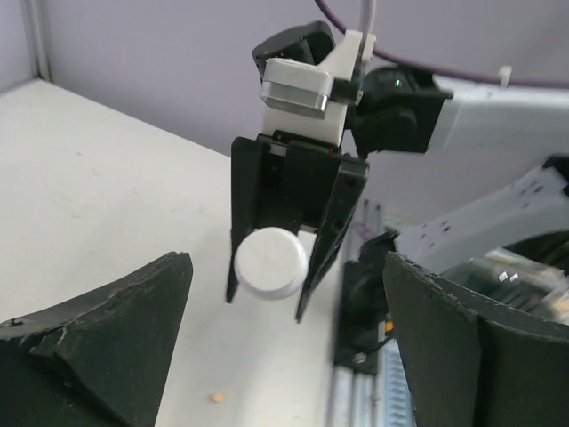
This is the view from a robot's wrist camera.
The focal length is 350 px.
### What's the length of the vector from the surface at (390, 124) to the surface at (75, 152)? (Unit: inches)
21.7 inches

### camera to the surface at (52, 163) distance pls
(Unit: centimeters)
56.9 centimeters

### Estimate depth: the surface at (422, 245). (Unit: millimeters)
439 millimeters

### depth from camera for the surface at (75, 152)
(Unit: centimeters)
60.3 centimeters

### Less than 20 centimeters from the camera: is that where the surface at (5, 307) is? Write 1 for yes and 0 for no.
0

